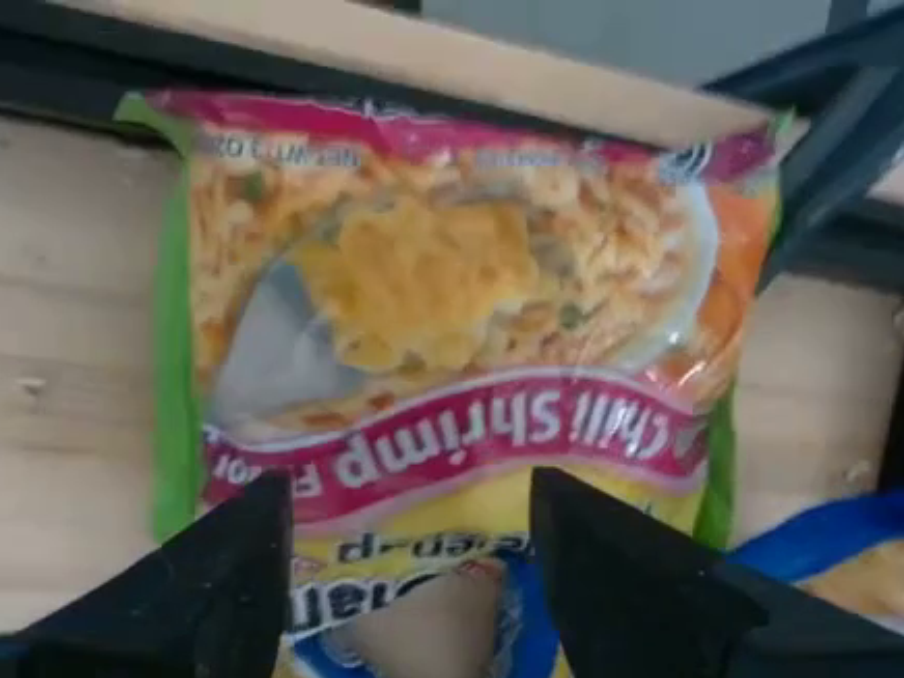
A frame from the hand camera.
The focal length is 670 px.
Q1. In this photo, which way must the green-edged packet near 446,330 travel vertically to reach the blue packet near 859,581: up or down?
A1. down

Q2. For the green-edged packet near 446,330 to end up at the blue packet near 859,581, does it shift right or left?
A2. right

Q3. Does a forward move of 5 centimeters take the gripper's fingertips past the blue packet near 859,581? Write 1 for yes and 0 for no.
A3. 1

